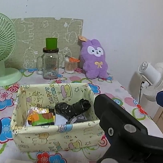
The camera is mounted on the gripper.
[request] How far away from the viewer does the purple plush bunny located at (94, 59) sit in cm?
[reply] 61.2
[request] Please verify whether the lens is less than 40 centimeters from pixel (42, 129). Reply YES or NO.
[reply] YES
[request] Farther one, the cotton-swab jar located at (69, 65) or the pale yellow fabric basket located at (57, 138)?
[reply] cotton-swab jar
